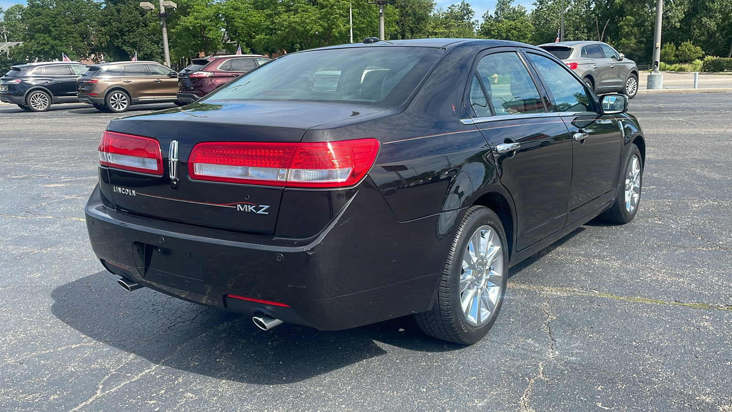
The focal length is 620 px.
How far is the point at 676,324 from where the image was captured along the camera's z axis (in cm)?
347

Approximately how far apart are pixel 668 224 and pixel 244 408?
4381mm

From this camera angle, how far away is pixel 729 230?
532 centimetres

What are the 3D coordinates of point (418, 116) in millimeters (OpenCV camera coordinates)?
(254, -427, 2979)

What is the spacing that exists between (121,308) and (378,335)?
167cm

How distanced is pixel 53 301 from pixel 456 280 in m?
2.67

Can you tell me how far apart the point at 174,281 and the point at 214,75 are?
1715cm

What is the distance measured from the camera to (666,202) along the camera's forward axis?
6.47 m

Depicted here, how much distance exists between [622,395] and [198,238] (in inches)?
78.4

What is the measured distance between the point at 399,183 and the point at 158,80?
19.6 meters

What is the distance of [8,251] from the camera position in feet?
16.8

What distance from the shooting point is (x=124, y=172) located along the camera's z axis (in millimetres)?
3055

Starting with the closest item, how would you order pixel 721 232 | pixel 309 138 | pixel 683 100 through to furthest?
1. pixel 309 138
2. pixel 721 232
3. pixel 683 100

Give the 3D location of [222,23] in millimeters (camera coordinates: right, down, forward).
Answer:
(-14961, -19017, 64688)

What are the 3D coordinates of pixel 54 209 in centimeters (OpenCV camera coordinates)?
(-329, 4, 656)

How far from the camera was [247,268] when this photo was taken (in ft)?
8.63

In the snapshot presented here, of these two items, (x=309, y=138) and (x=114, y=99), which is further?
(x=114, y=99)

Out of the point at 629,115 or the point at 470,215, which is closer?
the point at 470,215

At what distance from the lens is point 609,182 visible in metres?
4.88

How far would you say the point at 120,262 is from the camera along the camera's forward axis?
3.12 metres

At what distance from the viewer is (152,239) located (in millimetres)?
2869

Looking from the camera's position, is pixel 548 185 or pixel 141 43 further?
pixel 141 43

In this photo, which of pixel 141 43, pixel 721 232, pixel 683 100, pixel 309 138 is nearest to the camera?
pixel 309 138
